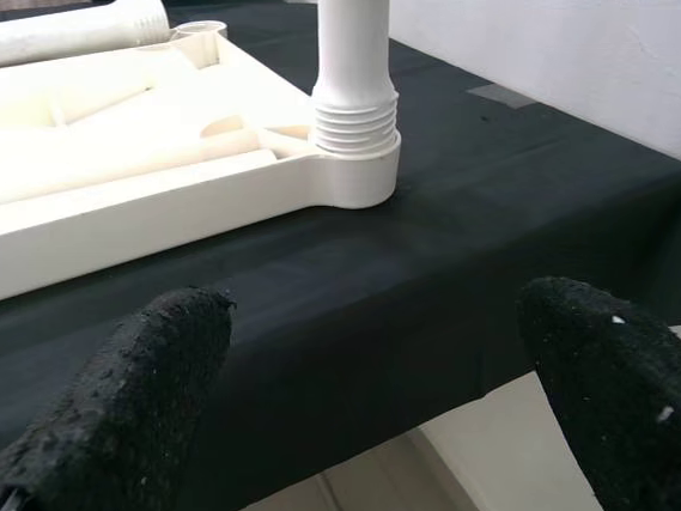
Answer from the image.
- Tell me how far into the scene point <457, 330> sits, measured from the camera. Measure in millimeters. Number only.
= 261
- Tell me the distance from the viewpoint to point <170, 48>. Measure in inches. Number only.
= 18.0
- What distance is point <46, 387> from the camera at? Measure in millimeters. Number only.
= 195
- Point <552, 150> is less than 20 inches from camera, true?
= Yes.
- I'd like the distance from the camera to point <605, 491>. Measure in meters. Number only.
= 0.074
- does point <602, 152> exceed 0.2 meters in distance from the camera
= Yes.
